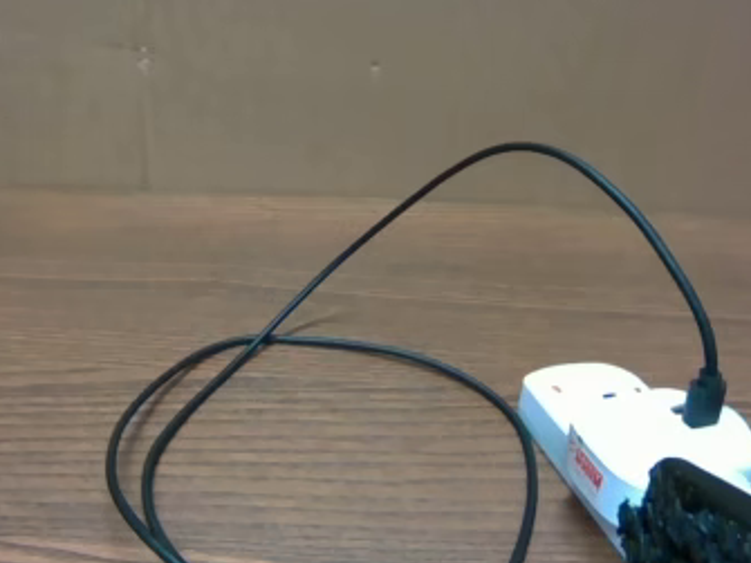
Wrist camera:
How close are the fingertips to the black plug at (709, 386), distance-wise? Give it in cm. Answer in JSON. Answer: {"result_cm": 25}
